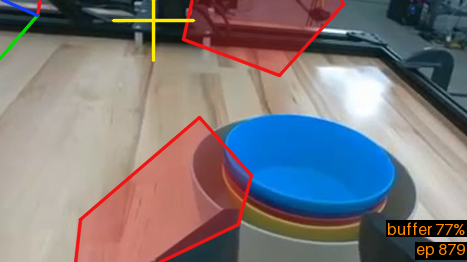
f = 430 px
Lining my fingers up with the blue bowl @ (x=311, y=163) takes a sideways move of 1.0 inches right.
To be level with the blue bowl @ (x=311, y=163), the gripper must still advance 9.1 inches.
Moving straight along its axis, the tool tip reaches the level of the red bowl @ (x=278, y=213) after 5.1 inches.
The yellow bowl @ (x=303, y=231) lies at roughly 9.9 inches from the camera.
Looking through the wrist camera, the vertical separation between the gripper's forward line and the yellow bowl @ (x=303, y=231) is 2.9 inches down.
